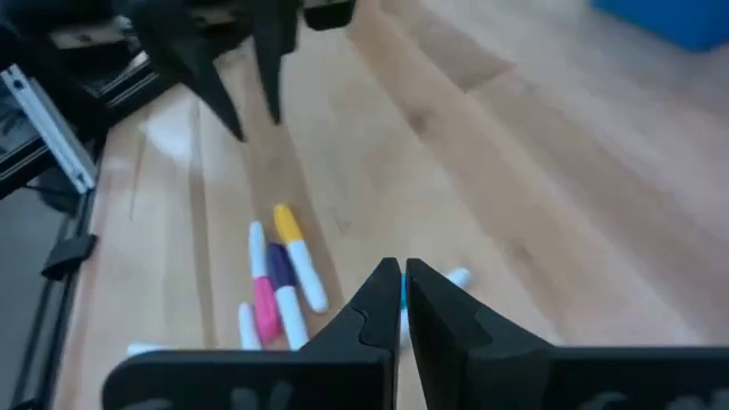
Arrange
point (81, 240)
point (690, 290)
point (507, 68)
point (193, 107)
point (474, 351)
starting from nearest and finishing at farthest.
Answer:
point (474, 351), point (690, 290), point (507, 68), point (81, 240), point (193, 107)

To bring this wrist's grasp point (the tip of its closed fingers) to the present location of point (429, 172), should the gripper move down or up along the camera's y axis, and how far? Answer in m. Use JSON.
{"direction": "up", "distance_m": 0.040}

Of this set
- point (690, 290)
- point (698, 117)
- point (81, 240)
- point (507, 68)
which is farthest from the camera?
point (81, 240)

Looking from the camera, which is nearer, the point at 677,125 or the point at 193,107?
the point at 677,125

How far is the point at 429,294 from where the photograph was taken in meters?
0.080

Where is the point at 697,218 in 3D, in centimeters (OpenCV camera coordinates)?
(14.9, 0.5, 16.4)

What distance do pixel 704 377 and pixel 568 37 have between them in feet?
0.894

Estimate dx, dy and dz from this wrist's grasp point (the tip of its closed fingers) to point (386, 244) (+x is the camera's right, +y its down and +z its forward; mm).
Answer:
(2, 4, 112)

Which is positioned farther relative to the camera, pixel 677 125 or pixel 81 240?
pixel 81 240

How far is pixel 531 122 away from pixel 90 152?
490 millimetres

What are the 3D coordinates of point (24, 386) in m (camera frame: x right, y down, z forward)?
(-0.262, 0.138, 0.282)

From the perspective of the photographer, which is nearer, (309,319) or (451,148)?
(309,319)

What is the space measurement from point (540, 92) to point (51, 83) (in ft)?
1.692

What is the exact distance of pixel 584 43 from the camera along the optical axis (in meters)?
0.241

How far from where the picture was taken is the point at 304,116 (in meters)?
0.322

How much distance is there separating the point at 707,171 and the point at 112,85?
1.985ft

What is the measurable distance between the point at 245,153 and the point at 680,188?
30.2cm

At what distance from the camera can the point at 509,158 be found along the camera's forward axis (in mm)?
219

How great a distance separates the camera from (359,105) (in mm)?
300

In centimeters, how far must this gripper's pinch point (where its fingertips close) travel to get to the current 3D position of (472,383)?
5.4

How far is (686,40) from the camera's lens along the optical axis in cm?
20.5

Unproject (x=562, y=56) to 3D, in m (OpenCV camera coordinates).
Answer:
(0.130, -0.100, 0.243)

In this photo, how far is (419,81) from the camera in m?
0.286

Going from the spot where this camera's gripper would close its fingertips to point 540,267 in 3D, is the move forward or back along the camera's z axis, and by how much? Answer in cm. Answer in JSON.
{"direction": "forward", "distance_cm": 7.1}

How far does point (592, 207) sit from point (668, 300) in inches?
2.02

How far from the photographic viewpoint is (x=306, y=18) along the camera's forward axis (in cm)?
25.8

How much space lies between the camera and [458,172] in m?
0.228
